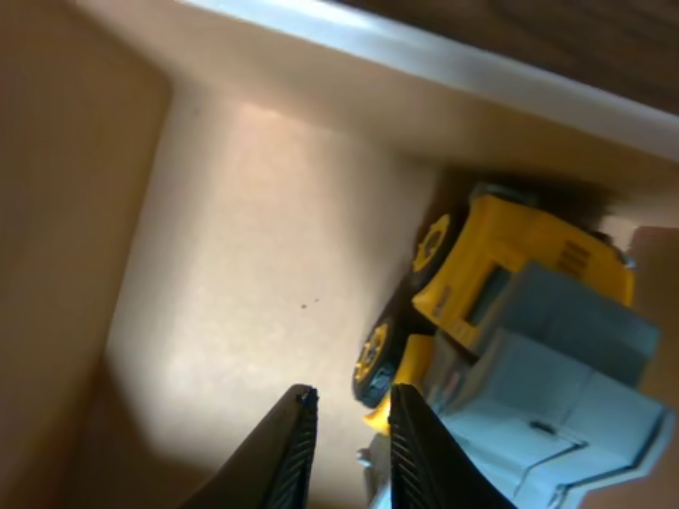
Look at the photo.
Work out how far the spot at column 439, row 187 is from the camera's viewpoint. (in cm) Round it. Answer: roughly 17cm
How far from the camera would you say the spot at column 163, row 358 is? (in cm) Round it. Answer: roughly 18cm
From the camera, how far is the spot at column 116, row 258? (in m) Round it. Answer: roughly 0.17m
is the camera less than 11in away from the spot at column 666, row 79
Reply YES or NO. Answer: YES
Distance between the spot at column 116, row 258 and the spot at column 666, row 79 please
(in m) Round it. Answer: roughly 0.21m
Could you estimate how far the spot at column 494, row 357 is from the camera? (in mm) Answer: roughly 96mm
